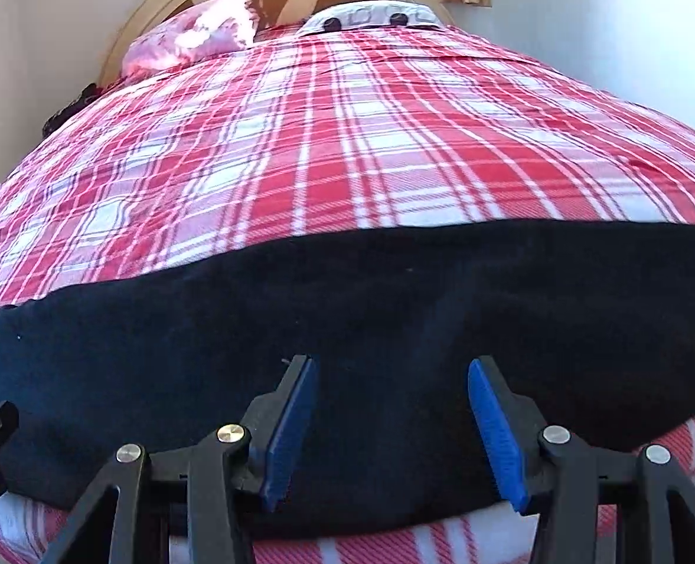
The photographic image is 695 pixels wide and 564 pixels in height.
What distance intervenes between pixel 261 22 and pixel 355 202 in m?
1.735

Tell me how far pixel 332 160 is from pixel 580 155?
230 millimetres

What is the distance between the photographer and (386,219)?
22.4 cm

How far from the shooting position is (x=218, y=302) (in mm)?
179

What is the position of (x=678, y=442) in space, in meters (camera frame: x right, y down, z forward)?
(0.174, 0.091, 0.119)

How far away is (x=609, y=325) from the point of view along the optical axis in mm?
147

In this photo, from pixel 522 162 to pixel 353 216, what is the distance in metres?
0.153

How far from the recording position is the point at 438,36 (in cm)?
101.6

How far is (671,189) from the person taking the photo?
0.217m

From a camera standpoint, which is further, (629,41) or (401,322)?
(629,41)

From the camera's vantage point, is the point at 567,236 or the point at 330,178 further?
the point at 330,178

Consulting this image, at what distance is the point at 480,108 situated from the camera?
45.0 cm

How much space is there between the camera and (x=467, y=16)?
1.453 metres

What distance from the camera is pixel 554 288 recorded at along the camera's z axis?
6.34 inches

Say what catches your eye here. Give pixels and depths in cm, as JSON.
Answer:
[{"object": "pink pillow", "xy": [192, 33], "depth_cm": 102.4}, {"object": "white pillow", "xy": [369, 16], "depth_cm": 116.9}]

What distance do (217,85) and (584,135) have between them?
75.4 centimetres

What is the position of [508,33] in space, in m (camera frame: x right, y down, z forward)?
(0.851, -1.377, 1.515)
